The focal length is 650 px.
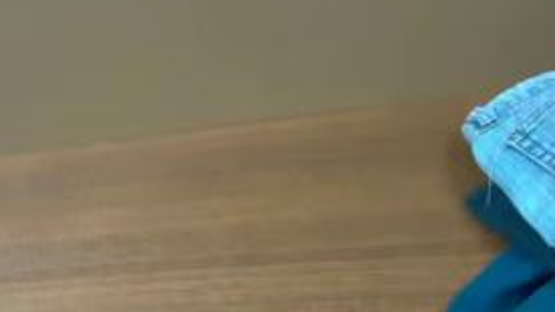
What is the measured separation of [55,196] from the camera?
59.1 cm

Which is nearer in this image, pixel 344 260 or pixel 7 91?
pixel 344 260

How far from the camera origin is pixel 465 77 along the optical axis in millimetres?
602

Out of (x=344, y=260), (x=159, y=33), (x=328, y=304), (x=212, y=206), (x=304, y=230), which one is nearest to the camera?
(x=328, y=304)

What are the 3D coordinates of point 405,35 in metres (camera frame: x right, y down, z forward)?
(0.114, -0.108, 0.587)

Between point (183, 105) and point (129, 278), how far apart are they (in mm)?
237

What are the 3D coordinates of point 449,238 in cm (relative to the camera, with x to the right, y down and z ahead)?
(11.0, 5.3, 42.7)

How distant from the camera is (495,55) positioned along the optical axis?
58.9 centimetres

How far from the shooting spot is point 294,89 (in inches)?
24.61

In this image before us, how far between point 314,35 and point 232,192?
16.9 centimetres

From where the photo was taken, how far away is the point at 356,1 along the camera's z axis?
0.58 m

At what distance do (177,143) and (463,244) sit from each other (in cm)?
31.5

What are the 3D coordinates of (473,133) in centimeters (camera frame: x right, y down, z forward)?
(14.1, -1.6, 47.7)

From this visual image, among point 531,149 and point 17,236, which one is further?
point 17,236

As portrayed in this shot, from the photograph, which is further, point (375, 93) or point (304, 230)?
point (375, 93)

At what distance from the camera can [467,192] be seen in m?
0.47

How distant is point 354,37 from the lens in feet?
1.94

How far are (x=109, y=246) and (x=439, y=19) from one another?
34.0 cm

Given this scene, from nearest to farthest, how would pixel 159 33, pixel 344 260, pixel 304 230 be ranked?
pixel 344 260 → pixel 304 230 → pixel 159 33

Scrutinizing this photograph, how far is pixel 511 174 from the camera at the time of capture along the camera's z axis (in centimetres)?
41.2

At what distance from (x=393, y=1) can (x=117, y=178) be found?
29.4 cm

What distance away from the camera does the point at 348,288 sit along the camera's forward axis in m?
0.40
